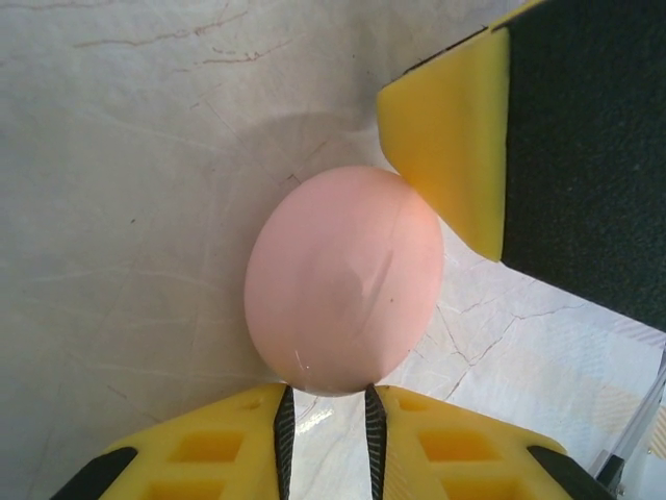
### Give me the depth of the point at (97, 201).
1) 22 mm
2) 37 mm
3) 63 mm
3)

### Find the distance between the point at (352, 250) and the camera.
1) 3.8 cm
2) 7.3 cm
2)

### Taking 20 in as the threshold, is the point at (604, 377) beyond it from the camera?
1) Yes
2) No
2)

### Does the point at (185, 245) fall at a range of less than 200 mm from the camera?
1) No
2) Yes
2)

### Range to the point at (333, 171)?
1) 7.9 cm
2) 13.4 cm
1)

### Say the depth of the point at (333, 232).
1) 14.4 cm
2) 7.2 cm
2)

